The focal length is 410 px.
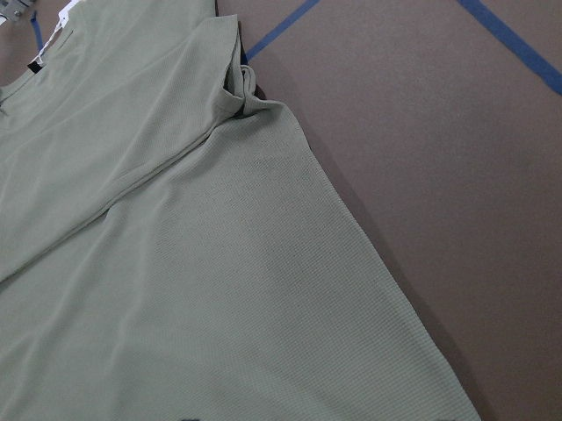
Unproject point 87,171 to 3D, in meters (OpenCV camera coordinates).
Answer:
(-0.207, -0.040, 0.432)

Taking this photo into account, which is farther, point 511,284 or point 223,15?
point 223,15

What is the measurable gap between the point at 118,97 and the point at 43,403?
0.311m

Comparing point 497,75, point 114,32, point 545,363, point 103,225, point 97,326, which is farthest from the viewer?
point 114,32

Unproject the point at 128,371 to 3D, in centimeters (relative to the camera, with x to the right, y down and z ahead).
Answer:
(-12.5, 13.2, 33.0)

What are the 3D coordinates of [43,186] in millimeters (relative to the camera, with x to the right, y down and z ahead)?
(-271, -26, 461)

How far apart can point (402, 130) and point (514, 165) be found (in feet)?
0.241

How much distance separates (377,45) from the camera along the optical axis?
0.310 metres

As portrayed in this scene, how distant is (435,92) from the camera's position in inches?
10.95

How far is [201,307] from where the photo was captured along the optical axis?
314 millimetres

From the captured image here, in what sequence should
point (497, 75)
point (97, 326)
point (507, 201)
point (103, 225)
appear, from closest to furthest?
point (507, 201)
point (497, 75)
point (97, 326)
point (103, 225)

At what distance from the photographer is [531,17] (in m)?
0.261

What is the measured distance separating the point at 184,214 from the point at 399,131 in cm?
18.7

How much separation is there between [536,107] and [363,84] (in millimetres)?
115

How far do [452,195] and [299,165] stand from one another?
4.43 inches

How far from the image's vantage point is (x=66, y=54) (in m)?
0.521

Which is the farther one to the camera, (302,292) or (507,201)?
(302,292)

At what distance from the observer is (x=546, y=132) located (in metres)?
0.240

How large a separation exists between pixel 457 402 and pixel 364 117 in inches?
7.59

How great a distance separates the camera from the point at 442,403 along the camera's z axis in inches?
8.79

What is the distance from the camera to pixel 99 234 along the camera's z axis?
39.5 cm

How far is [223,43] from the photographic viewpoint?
0.375 meters

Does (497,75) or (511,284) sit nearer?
(511,284)
